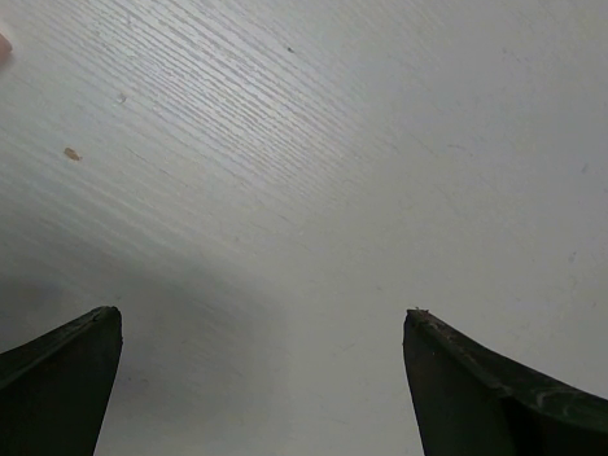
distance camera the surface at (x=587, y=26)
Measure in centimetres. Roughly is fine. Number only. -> 29
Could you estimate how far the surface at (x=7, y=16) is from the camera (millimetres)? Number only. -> 183
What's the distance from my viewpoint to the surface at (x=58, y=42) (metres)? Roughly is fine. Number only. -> 0.19
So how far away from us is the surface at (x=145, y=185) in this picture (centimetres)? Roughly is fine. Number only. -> 21
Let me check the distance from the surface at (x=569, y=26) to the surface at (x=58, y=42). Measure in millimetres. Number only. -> 253
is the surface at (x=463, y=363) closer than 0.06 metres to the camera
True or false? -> False.
